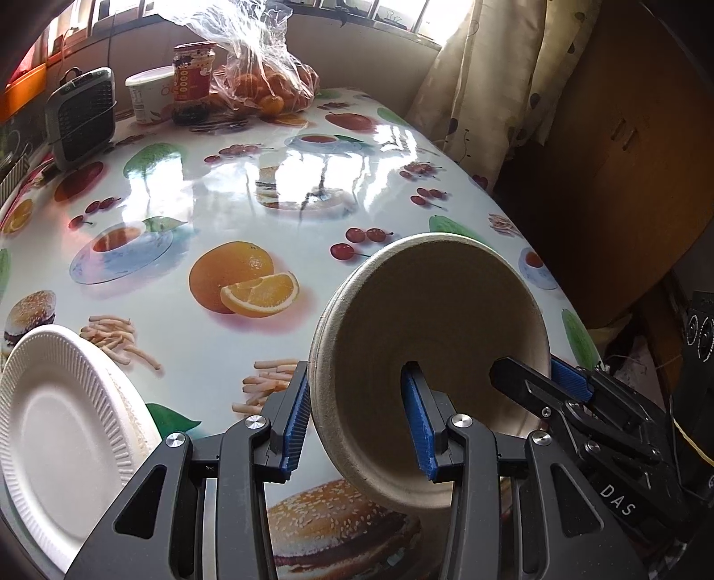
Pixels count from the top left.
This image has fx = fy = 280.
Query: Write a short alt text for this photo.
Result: Robot grippers handling a bowl over a table covered with a food-patterned cloth.
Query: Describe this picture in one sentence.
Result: Black robotic grippers with blue pads work over a table with a glossy, food-printed cover, with a beige bowl at one gripper, white plates on the left, and a jar, a tub and a plastic bag of orange fruit near a window.
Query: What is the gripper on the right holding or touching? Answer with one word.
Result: Bowl
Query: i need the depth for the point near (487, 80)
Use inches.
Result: 15.5 in
